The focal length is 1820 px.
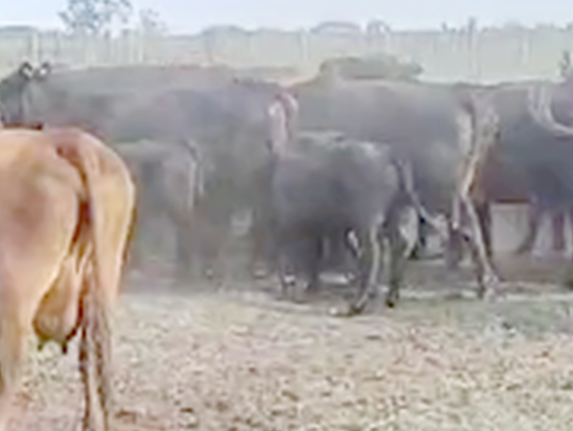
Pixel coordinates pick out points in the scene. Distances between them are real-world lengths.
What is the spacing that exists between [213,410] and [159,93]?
697cm

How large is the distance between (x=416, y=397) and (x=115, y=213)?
1597mm

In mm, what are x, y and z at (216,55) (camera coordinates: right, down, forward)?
(-1358, -3142, 36203)

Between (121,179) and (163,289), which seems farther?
(163,289)

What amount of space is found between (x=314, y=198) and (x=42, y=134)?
172 inches

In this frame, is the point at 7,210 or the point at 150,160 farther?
the point at 150,160

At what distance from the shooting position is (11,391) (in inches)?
302

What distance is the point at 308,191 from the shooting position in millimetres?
12202

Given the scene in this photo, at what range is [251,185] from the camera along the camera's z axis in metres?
13.8

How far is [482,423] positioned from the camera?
7535 mm

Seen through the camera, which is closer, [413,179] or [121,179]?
[121,179]

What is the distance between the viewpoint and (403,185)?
12123 millimetres

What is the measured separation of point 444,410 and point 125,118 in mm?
7355

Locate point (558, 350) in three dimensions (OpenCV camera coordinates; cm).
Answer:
(146, 72, 966)

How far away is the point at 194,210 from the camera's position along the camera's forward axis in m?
13.3

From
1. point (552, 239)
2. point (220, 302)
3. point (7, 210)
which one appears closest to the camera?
point (7, 210)

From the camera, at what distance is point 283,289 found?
12.6m

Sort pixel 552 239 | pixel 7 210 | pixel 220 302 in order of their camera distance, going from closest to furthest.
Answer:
pixel 7 210, pixel 220 302, pixel 552 239

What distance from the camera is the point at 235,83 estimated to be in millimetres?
14562

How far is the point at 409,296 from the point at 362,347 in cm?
240

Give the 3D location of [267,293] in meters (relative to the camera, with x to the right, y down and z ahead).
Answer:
(-0.13, 0.53, 12.51)

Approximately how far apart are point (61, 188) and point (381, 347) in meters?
2.79

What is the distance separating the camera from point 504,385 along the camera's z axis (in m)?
8.40
